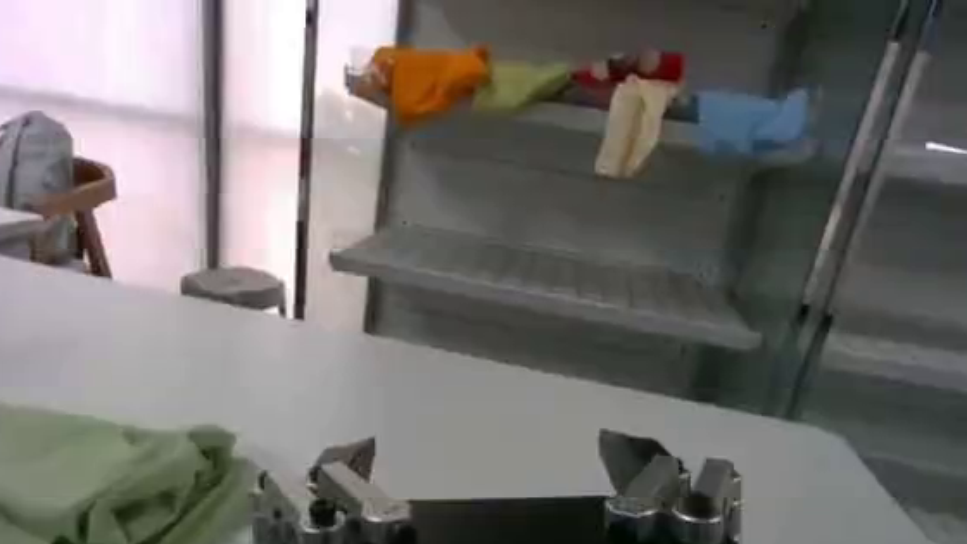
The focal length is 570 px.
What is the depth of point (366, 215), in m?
1.760
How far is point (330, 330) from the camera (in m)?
0.677
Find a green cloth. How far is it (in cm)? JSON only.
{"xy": [524, 82], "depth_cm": 102.1}
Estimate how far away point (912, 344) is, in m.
1.197
